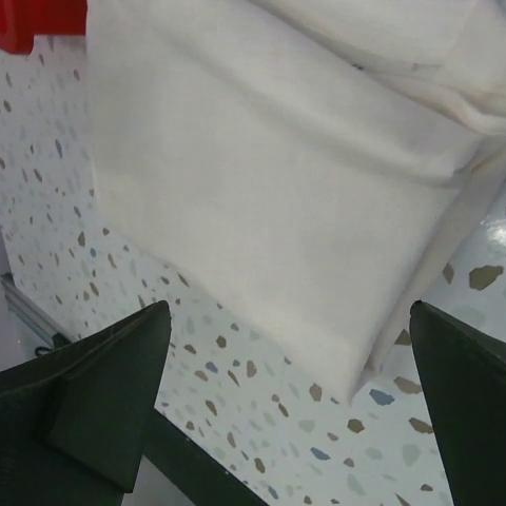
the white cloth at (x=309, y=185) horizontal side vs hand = Right.
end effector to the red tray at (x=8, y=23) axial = 0.222 m.
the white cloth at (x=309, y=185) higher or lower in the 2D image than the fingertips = Higher.
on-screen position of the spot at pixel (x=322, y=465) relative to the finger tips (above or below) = Below.
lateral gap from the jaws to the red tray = Left by 0.194 m.
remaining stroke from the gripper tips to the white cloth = 0.100 m.
